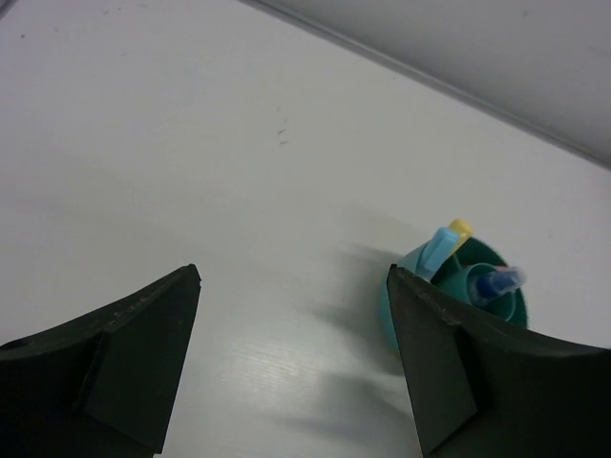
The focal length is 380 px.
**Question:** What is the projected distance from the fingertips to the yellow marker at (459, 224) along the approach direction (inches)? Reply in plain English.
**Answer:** For the fingertips to be even with the yellow marker at (459, 224), the arm must advance 6.5 in.

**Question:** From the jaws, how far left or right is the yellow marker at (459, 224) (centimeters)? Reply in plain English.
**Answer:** The left-right offset of the yellow marker at (459, 224) with respect to the end effector is 16.1 cm right.

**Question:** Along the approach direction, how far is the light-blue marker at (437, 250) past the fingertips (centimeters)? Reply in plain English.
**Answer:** Only counting the approach direction, the light-blue marker at (437, 250) is forward of the fingertip plane by 14.1 cm.

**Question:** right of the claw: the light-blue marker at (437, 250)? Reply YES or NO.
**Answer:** YES.

